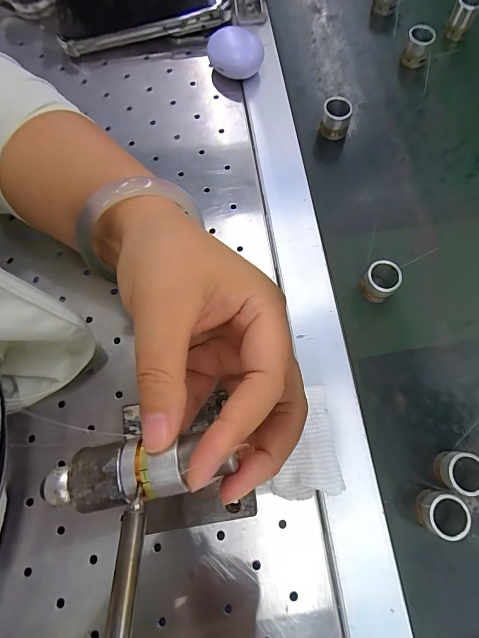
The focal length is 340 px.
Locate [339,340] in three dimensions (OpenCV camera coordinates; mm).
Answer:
(77, 17, 249)

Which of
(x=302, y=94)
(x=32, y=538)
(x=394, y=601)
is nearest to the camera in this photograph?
(x=394, y=601)

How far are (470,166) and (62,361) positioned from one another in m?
0.37

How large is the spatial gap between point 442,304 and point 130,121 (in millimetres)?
319

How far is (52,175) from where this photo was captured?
20.8 centimetres

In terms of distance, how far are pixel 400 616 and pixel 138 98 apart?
1.469 feet

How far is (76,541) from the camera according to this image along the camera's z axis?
0.744 ft

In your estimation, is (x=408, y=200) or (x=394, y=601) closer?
(x=394, y=601)

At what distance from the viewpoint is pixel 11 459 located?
0.799ft

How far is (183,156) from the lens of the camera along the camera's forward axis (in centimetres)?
31.7

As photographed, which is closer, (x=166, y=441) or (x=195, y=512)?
(x=166, y=441)

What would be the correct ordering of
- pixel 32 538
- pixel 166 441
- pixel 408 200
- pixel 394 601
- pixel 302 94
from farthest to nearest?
pixel 302 94, pixel 408 200, pixel 32 538, pixel 394 601, pixel 166 441

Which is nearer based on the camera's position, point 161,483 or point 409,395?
point 161,483

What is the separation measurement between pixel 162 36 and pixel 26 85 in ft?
0.57

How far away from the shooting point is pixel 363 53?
0.34 meters

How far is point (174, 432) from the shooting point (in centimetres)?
14.1

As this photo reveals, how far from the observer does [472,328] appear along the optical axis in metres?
0.25

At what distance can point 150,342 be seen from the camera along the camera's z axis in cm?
14.6

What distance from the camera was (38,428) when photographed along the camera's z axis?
25.0 centimetres

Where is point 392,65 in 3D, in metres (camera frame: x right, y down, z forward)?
(0.156, -0.251, 0.336)

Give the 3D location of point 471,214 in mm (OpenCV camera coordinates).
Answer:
(202, -89, 279)

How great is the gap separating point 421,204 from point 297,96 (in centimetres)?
15.7

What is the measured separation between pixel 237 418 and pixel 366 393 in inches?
5.65
